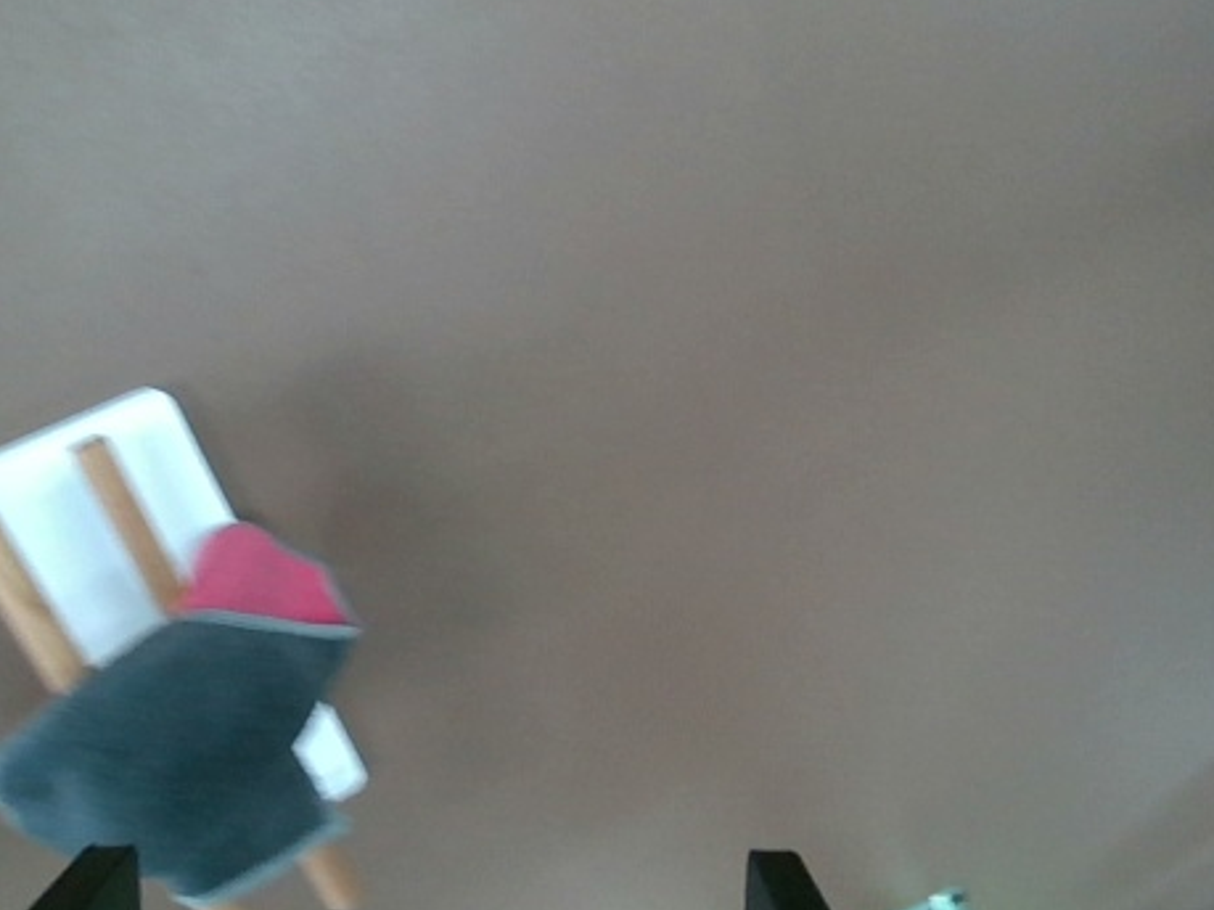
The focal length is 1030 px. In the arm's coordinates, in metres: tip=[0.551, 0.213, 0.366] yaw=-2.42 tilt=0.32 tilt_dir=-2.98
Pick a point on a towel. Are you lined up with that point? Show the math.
Towel: pixel (167, 757)
Where the gripper would land: (291, 425)
Gap right in the image ~ -0.061 m
Gap up in the image ~ -0.094 m
Image right, in the arm's axes = (cos(yaw), sin(yaw)) = (cos(-2.42), sin(-2.42)) = (-0.751, -0.661)
Image up, in the arm's axes = (-sin(yaw), cos(yaw)) = (0.661, -0.751)
Move = gap right * image right + gap up * image up = -0.061 * (-0.751, -0.661) + (-0.094) * (0.661, -0.751) = (-0.016, 0.111) m
Target = tip + move = (0.551, 0.213) + (-0.016, 0.111) = (0.535, 0.324) m
Distance to move = sqrt((-0.016)**2 + 0.111**2) = 0.112 m
Lined up (within 0.02 m)? 0.112 >= 0.02, so no
